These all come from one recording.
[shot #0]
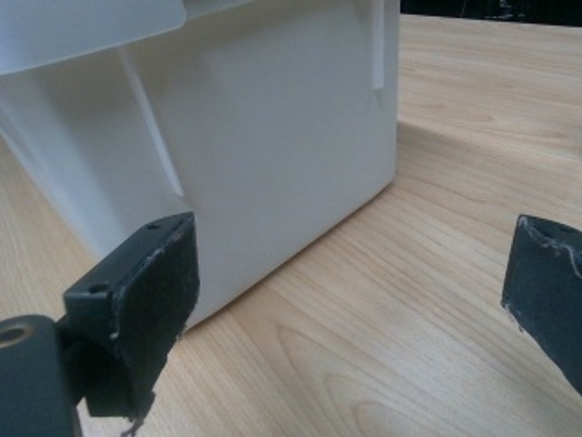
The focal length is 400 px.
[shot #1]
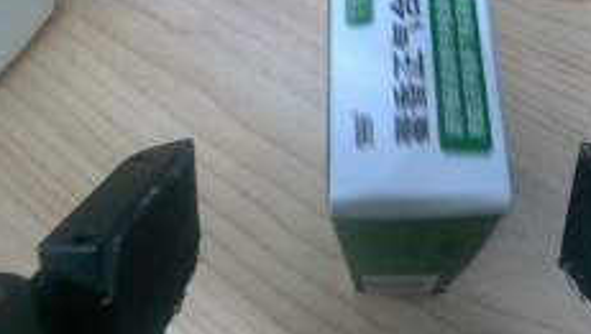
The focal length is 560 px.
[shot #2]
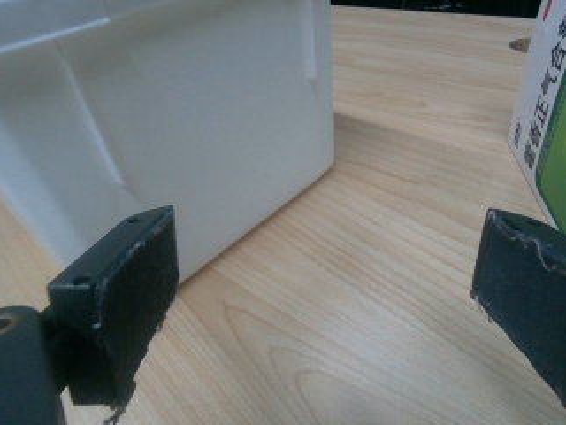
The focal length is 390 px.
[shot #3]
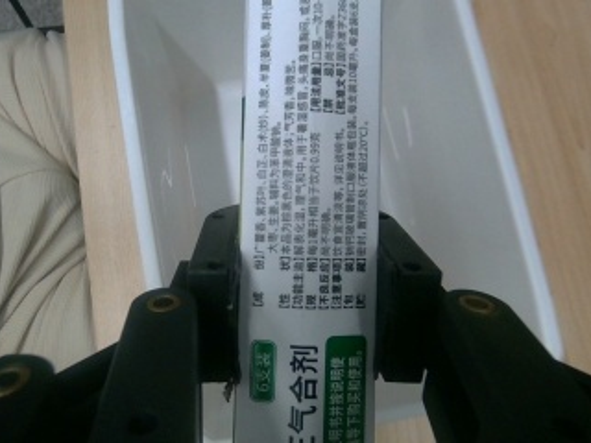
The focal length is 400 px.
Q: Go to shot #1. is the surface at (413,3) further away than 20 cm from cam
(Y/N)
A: N.
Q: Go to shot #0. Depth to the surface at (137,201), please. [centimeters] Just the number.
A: 12.8
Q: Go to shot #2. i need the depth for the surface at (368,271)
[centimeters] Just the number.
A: 17.7
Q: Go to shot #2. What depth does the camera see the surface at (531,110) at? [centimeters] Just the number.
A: 20.3
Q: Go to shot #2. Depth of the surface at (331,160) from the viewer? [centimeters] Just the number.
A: 23.4
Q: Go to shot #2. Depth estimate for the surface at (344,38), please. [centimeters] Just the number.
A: 46.4
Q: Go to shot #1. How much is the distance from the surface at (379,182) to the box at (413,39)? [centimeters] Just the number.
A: 2.6
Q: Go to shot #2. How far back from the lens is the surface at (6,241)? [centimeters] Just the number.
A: 23.3
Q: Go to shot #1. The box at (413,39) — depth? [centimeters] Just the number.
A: 9.1
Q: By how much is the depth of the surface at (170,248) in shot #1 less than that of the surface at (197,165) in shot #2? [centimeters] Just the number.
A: 7.1
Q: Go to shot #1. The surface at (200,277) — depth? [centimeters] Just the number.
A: 17.7
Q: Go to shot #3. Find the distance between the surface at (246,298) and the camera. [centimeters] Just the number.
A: 8.4
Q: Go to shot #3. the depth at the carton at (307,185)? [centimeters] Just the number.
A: 8.7
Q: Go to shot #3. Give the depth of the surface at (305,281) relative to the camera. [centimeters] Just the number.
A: 8.6
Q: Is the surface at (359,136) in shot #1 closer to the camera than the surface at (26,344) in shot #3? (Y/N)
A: Y.
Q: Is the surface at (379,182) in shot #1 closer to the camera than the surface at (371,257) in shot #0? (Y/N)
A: Y.
